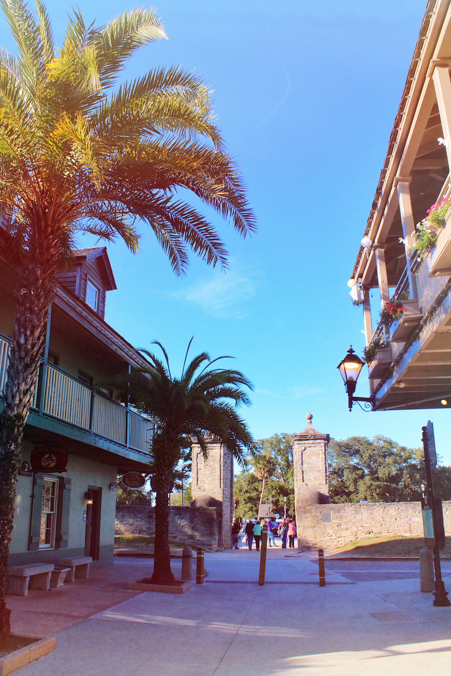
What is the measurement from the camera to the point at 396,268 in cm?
1401

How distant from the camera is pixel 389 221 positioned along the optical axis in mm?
10914

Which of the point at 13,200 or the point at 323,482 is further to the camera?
the point at 323,482

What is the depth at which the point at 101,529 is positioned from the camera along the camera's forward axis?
1616 cm

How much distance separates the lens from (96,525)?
1597 cm

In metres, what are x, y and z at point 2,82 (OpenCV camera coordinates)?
(-3.03, -3.47, 6.96)

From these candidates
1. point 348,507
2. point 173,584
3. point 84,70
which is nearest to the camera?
point 84,70

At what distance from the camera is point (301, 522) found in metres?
24.5

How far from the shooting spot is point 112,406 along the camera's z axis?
14445 mm

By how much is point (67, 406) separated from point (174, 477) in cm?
2014

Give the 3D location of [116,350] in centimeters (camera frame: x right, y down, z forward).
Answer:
(-307, 36, 1449)

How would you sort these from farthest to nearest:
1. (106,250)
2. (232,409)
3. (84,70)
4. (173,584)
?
1. (106,250)
2. (232,409)
3. (173,584)
4. (84,70)

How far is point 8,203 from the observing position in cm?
817

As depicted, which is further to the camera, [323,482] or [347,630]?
[323,482]

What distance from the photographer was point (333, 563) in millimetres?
18594

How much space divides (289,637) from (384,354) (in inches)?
209

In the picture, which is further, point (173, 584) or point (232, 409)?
point (232, 409)

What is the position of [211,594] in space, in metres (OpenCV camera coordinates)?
(-0.30, 5.47, 10.95)

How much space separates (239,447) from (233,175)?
7.55 metres

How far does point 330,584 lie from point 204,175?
10320mm

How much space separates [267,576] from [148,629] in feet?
25.6

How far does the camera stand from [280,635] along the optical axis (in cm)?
720

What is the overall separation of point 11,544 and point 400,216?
10728 millimetres
